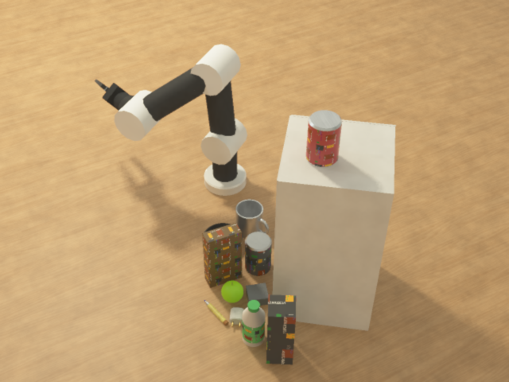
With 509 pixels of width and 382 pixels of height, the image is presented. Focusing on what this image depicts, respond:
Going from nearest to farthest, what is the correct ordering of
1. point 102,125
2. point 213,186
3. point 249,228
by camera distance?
point 249,228 < point 213,186 < point 102,125

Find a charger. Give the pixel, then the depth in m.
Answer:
(236, 316), 1.888 m

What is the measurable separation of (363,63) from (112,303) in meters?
1.449

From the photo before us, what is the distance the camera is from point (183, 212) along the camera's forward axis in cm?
220.9

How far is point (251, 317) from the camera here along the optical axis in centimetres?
178.2

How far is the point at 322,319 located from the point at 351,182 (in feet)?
1.536

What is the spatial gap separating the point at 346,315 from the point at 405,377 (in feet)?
0.689

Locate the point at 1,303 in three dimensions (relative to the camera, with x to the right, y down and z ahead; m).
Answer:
(-0.683, 0.304, 1.947)

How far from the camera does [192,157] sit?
94.54 inches

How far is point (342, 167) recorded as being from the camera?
162.1 centimetres

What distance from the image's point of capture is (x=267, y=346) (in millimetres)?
1762

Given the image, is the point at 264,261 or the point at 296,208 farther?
the point at 264,261

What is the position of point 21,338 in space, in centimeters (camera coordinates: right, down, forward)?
(-60.4, 38.2, 186.3)

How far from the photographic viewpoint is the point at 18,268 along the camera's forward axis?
2039 mm

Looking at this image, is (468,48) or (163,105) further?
(468,48)

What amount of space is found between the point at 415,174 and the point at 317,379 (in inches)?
33.54

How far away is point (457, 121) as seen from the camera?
2.560m

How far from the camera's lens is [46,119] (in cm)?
255.0

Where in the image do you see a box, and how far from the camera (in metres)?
(281, 329), 1.712 metres
